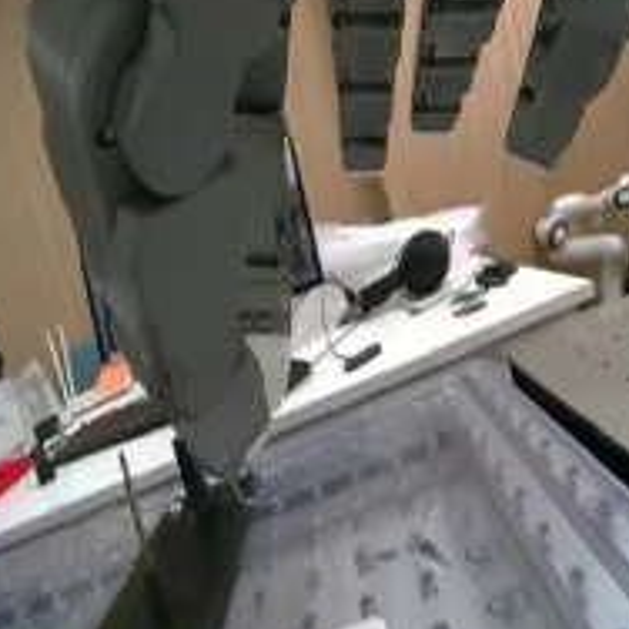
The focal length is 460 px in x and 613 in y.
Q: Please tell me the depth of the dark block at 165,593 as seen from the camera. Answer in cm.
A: 22.9 centimetres
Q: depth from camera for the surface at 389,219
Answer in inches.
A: 96.9 inches
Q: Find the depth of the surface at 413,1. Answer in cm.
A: 228.9 centimetres
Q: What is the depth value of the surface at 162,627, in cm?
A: 20.9 centimetres
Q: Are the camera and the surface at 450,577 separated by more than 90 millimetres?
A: yes
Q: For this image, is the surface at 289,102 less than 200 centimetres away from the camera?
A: no
